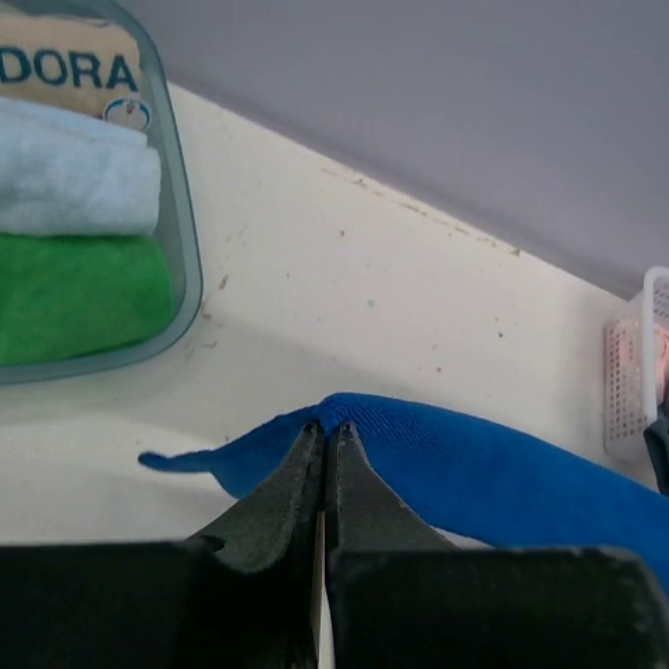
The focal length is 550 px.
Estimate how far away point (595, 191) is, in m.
0.633
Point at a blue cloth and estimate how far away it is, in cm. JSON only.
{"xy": [480, 480], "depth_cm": 25.4}
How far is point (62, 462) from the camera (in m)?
0.444
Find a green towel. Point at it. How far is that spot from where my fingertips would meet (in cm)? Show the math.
Where the fingertips would meet: at (333, 428), depth ≈ 14.8 cm
Green towel: at (17, 300), depth ≈ 39.8 cm
Forward = object depth - fingertip depth = 39.8 - 14.8 = 25.0 cm
Right of the fingertips ≈ -24.8 cm
Down from the fingertips ≈ -5.3 cm
Distance = sqrt(forward^2 + right^2 + down^2) = sqrt(25.0^2 + (-24.8)^2 + (-5.3)^2) = 35.6 cm
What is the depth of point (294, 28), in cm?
51.0
